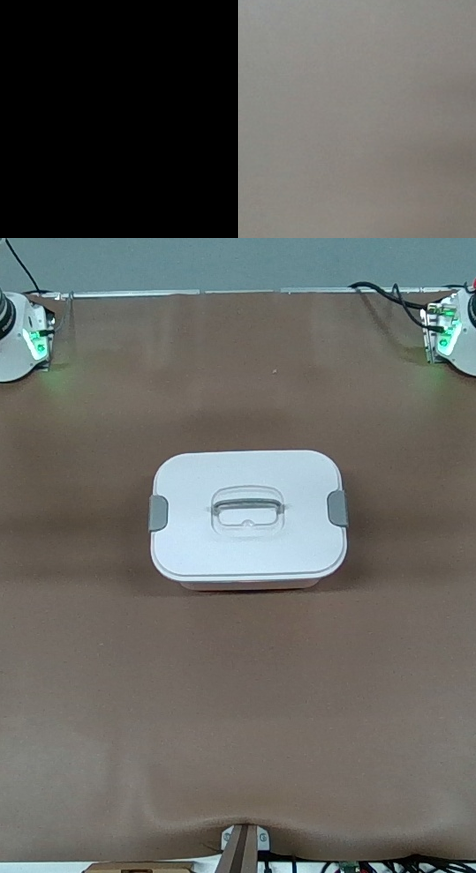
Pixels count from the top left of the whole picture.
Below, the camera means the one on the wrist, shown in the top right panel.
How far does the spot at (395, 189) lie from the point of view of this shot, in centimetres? 66.4 centimetres
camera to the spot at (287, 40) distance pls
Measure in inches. 24.7 inches
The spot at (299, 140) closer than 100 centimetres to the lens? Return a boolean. true
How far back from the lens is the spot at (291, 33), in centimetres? 62.6 centimetres
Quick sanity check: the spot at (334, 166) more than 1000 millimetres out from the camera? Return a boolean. false
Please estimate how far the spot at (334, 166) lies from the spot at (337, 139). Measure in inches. 1.6 inches
